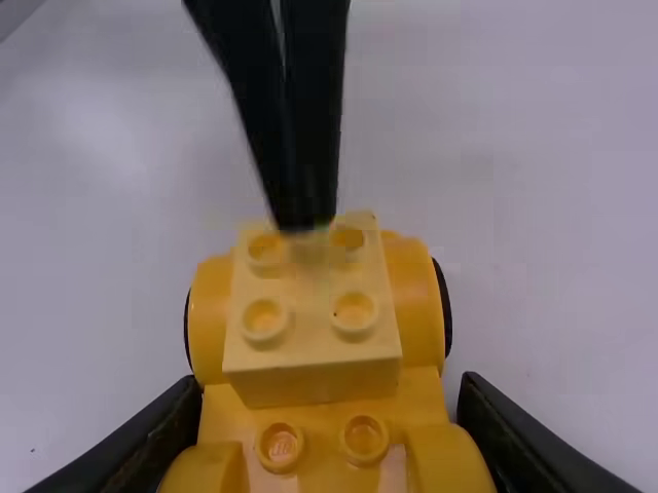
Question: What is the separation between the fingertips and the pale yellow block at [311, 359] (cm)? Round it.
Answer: about 3 centimetres

